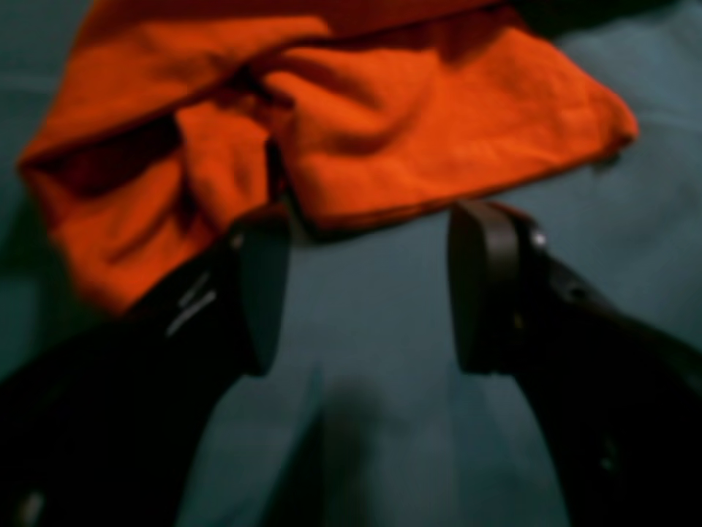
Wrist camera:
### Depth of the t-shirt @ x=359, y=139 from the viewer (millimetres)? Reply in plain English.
The distance from the camera to the t-shirt @ x=359, y=139 is 154 mm.

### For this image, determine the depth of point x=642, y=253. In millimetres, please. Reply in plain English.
Point x=642, y=253 sits 148 mm from the camera.

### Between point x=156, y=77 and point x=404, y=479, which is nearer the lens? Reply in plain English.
Between point x=404, y=479 and point x=156, y=77, the one closer to the camera is point x=404, y=479.

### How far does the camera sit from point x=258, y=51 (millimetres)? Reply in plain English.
Point x=258, y=51 appears at a camera distance of 157 mm.

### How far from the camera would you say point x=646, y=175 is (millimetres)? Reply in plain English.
In camera coordinates, point x=646, y=175 has a depth of 158 mm.

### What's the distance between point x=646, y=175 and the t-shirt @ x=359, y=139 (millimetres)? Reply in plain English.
The distance of point x=646, y=175 from the t-shirt @ x=359, y=139 is about 122 mm.

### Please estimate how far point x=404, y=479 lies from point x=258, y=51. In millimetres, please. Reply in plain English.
The direct distance between point x=404, y=479 and point x=258, y=51 works out to 165 mm.

